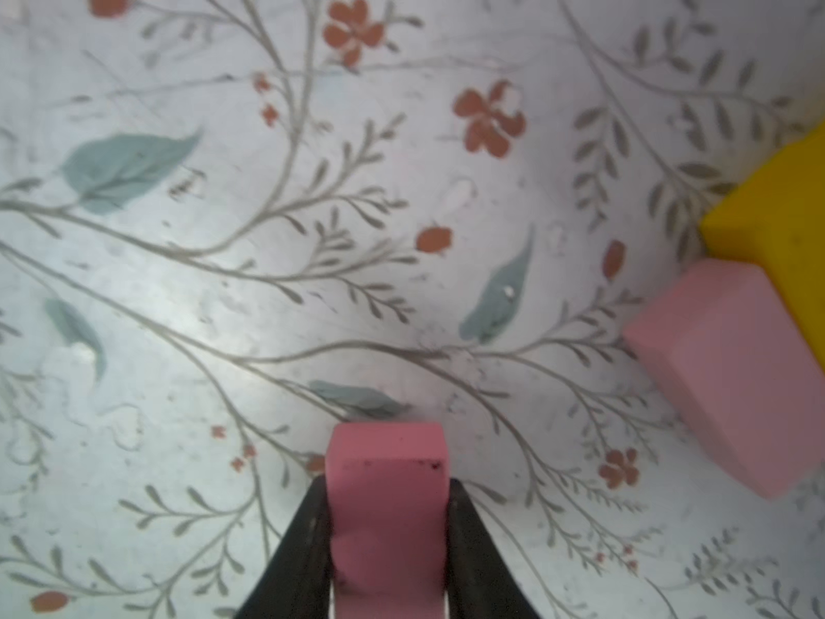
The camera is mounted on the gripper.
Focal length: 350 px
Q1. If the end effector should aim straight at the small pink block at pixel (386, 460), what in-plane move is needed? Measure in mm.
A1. 1 left; 25 up

